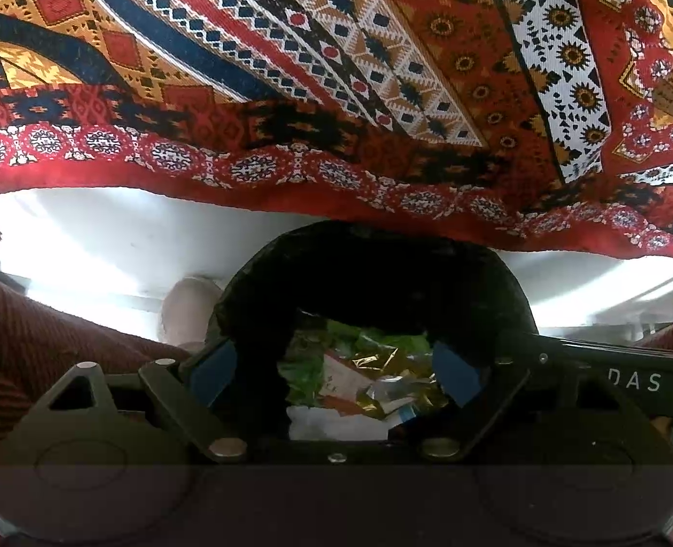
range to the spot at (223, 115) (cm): 16.1
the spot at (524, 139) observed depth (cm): 16.8
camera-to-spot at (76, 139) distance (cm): 17.9
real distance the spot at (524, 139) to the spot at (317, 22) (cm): 12.3
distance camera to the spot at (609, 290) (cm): 51.3
